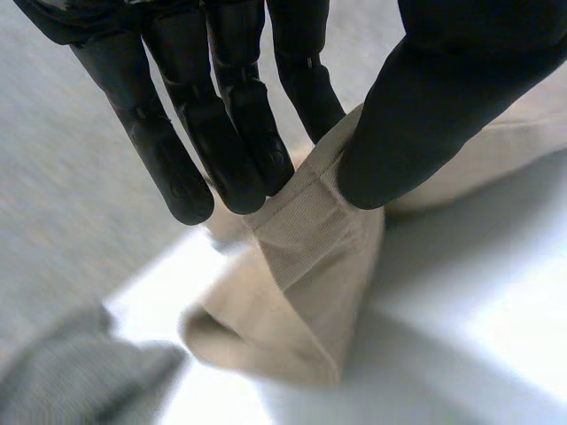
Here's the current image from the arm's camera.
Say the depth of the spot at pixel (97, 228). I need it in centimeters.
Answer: 59.0 centimeters
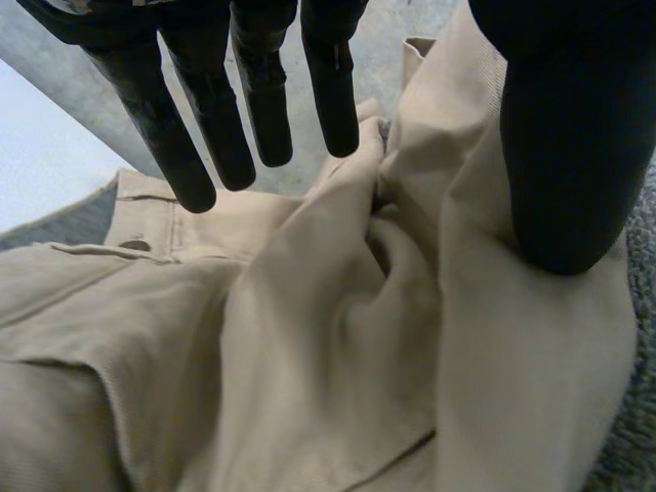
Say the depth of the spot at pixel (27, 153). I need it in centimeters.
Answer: 37.6 centimeters
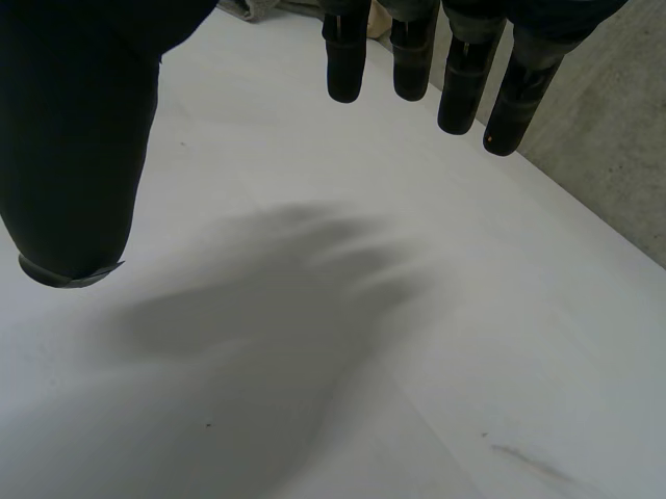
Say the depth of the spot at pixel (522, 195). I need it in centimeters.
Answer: 45.8 centimeters
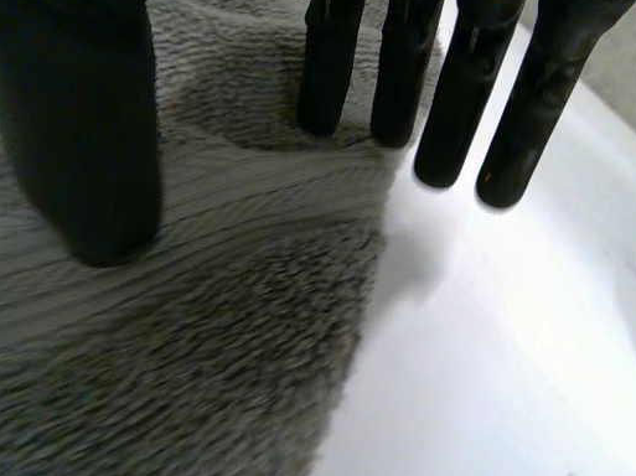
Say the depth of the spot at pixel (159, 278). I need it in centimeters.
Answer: 12.9 centimeters
